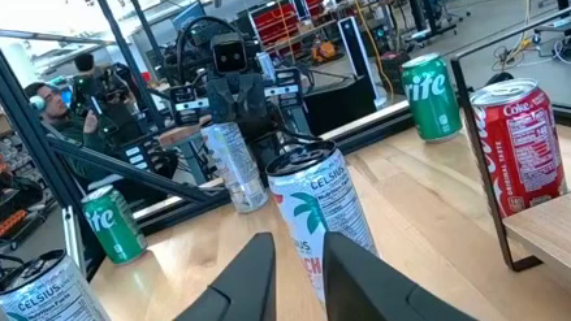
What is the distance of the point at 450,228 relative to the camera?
16.81 inches

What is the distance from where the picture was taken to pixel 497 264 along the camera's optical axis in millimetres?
353

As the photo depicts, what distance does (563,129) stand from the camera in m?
0.535

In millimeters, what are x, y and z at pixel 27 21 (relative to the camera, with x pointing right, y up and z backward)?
(-2399, 1296, -3841)

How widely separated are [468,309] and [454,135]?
382 mm

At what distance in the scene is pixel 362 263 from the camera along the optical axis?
0.086m

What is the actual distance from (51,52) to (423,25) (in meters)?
3.634

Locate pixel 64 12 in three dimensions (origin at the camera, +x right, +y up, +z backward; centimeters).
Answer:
(-210.0, 140.6, -394.4)

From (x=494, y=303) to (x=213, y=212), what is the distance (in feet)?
1.676

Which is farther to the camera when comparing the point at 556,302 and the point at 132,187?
the point at 132,187

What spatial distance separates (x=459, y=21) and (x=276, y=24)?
1.802 meters

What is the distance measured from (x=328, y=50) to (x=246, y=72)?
3721 mm

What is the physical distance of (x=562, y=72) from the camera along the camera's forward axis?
10.671ft

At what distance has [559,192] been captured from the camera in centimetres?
37.6

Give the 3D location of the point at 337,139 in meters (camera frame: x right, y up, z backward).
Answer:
(0.097, 0.039, -0.816)

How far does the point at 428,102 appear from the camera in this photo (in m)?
0.637

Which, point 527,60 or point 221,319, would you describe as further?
point 527,60

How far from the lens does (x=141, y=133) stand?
230.4 centimetres

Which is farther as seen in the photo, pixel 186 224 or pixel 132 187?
pixel 132 187

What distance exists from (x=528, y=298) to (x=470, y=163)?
0.259 metres

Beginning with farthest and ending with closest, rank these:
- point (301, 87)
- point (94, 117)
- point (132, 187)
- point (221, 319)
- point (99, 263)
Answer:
point (94, 117)
point (132, 187)
point (99, 263)
point (301, 87)
point (221, 319)

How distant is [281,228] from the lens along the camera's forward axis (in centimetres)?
57.4

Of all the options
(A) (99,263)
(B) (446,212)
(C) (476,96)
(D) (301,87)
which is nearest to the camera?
(C) (476,96)
